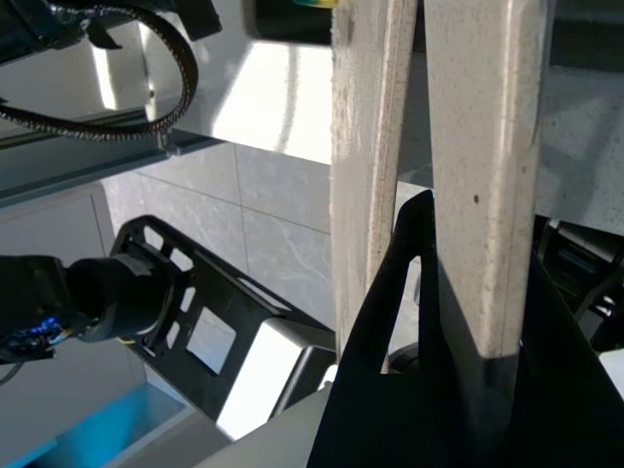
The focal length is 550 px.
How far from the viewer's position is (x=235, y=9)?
19.70 inches

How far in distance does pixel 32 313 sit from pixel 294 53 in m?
0.313

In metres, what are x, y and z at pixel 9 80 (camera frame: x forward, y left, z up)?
(0.557, 0.280, 0.144)

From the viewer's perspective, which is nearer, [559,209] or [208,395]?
[559,209]

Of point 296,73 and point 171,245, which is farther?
point 171,245

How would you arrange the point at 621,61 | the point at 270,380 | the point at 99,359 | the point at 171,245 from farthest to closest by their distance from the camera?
1. the point at 99,359
2. the point at 171,245
3. the point at 270,380
4. the point at 621,61

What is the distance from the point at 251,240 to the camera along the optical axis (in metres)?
2.061

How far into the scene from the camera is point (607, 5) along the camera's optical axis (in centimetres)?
45.8

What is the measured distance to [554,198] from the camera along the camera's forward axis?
1.157 ft

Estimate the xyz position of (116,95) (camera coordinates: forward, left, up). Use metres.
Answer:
(0.609, 0.202, 0.146)

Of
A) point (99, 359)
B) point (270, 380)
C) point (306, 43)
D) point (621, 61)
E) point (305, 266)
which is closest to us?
point (621, 61)

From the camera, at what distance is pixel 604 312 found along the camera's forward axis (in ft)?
3.564

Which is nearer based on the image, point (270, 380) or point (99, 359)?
point (270, 380)

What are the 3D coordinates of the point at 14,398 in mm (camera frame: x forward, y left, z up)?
(2651, 1299, -727)

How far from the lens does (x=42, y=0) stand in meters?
0.263

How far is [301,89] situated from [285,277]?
154.7cm

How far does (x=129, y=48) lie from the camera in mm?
603

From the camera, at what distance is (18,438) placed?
2.743 metres

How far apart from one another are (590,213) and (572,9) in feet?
0.811

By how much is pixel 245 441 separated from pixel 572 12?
460 millimetres

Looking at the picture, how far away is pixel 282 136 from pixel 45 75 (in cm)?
24.6

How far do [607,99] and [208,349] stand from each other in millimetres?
475

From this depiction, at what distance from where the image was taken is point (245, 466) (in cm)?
36.9
